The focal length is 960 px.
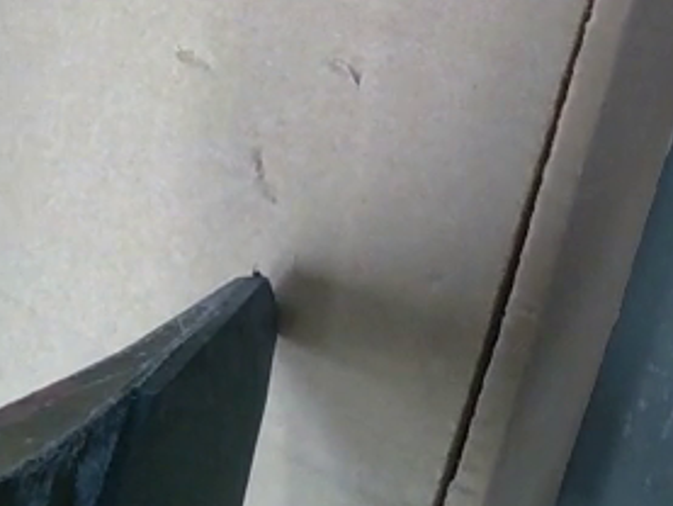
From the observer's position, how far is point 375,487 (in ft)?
0.48

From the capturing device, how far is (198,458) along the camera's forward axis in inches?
4.62

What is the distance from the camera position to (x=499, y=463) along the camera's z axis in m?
0.14

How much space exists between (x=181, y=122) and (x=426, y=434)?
0.06m

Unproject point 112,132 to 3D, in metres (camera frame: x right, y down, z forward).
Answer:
(-0.037, -0.020, 0.167)

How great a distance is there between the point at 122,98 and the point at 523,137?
2.83 inches

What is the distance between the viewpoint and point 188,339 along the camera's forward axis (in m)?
0.12

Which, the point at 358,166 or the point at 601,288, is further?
the point at 601,288

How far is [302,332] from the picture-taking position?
150mm

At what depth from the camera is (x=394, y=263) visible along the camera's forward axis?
14.0 centimetres

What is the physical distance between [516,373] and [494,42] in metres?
0.05

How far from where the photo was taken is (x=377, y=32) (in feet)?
0.45

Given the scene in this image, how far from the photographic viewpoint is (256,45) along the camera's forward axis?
14.8cm

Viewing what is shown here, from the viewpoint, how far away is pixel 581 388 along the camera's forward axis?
17.9 cm

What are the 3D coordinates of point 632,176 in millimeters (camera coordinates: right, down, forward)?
(50, -13, 154)

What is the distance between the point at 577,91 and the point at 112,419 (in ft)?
0.23

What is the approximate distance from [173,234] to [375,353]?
41 mm

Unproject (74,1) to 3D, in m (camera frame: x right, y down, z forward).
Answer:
(-0.044, -0.043, 0.168)
